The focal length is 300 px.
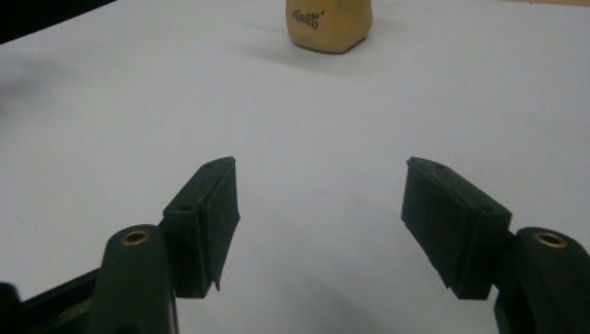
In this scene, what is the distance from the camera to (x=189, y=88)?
284 millimetres

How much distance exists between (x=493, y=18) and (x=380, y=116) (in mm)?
198

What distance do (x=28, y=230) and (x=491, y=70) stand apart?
0.346 meters

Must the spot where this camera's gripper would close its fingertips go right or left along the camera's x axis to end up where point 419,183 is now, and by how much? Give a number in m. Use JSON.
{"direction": "right", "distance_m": 0.030}

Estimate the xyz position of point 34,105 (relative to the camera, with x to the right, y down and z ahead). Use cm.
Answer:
(-25.9, -6.3, 29.9)

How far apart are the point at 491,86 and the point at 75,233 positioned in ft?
0.979

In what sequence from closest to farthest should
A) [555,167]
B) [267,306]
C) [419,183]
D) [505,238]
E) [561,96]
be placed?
1. [505,238]
2. [419,183]
3. [267,306]
4. [555,167]
5. [561,96]

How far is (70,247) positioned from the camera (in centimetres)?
17.3

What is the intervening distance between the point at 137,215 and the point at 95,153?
8.5 centimetres

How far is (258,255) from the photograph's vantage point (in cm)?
15.4

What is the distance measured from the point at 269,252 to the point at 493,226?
0.107 metres

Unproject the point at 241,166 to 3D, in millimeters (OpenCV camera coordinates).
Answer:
(-35, -1, 201)

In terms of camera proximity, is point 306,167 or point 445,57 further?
point 445,57

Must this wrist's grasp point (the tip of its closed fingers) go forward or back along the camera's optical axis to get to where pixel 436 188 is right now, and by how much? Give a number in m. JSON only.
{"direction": "back", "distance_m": 0.028}

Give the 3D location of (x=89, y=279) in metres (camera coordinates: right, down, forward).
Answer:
(-0.044, 0.024, 0.065)

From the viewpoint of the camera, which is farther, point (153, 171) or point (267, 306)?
point (153, 171)

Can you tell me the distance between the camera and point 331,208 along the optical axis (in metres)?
0.168

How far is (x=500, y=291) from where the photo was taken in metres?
0.069

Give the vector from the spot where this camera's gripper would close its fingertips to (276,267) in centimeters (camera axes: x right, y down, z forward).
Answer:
(-1.8, 4.1, 3.6)

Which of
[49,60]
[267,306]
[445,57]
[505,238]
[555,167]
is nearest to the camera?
[505,238]

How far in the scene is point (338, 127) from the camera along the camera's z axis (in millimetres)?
215

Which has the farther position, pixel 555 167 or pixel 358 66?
pixel 358 66

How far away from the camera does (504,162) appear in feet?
0.566

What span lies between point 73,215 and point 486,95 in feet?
0.961

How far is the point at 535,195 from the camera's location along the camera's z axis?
15.5 centimetres

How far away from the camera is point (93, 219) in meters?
0.185

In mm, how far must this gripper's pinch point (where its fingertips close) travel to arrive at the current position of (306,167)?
80
